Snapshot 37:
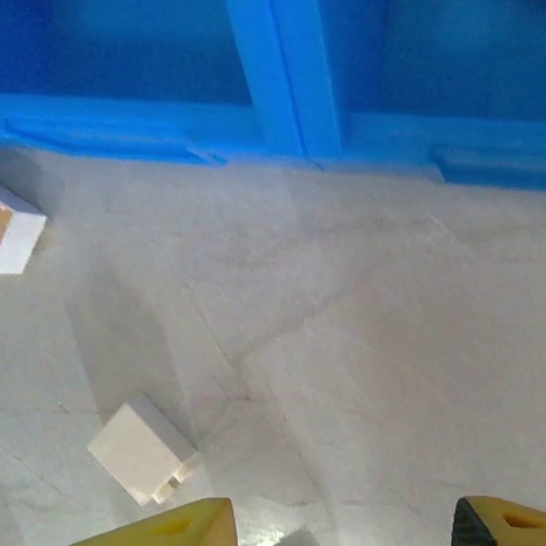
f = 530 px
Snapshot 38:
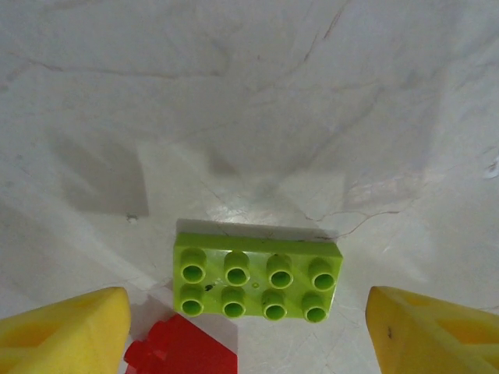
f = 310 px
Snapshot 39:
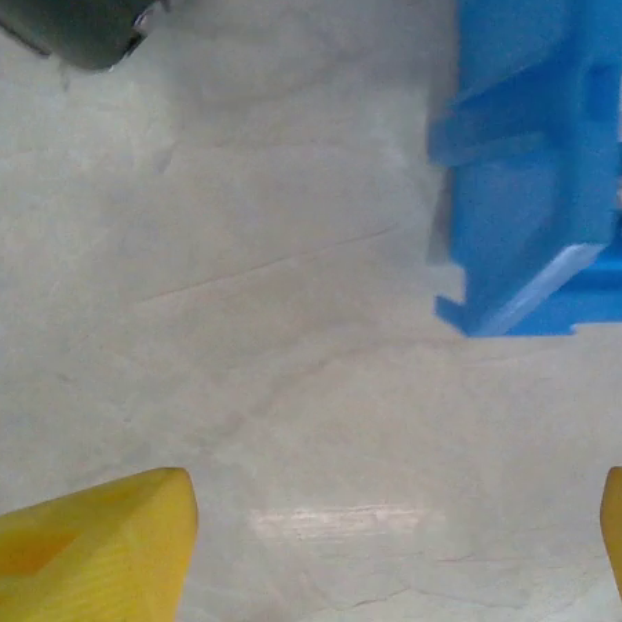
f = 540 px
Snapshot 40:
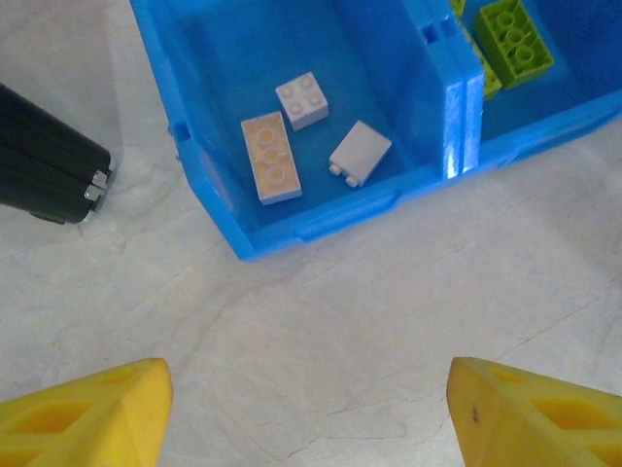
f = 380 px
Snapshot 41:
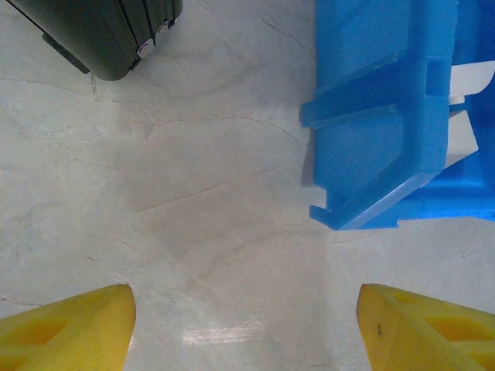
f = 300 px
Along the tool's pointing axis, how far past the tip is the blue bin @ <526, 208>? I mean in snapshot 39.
6.7 cm.

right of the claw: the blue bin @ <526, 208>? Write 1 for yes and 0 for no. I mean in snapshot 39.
1

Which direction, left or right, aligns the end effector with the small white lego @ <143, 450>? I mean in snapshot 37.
Going by the photo, left.

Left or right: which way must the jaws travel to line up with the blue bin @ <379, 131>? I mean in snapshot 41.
For the blue bin @ <379, 131>, it's right.

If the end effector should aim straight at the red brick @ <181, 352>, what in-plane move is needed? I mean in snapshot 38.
The offset is 2.6 cm left and 4.1 cm down.

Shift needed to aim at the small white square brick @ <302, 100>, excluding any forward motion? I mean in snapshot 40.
I'd say 0.2 cm left and 3.6 cm up.

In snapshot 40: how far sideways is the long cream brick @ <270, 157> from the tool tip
Best guess: 2.6 cm left.

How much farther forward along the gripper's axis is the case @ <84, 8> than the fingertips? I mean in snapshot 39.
About 7.9 cm, forward only.

